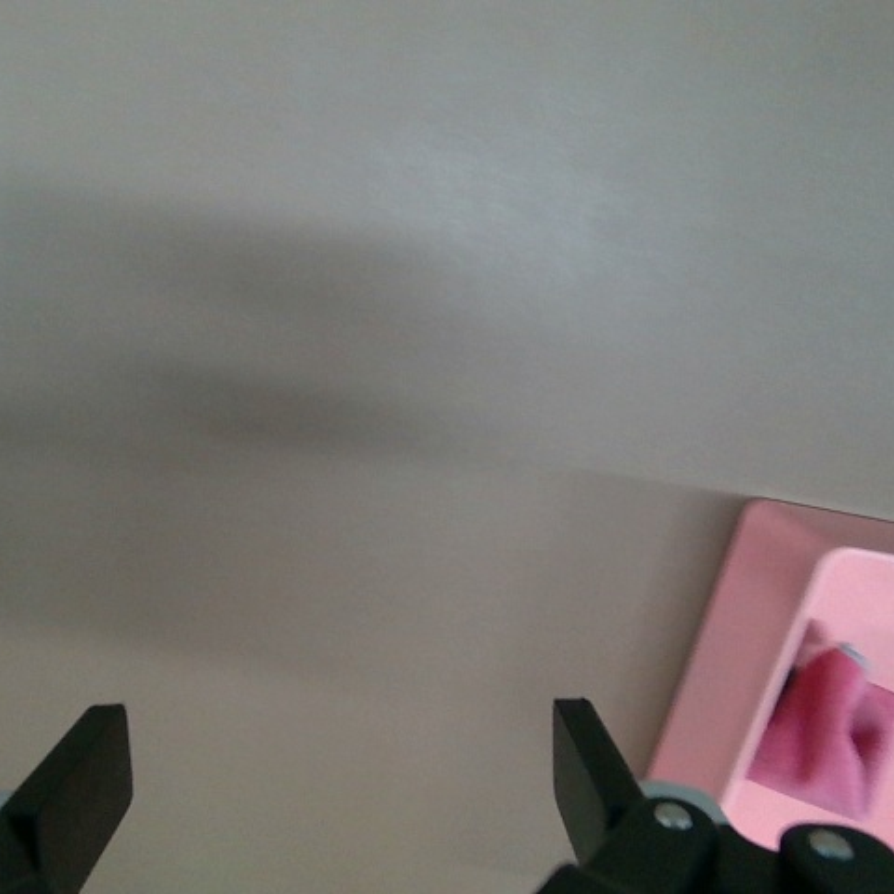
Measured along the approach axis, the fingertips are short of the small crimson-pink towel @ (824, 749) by 10 inches.
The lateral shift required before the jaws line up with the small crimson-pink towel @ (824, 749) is 11 inches to the right.
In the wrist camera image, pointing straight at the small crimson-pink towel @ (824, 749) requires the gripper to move down.
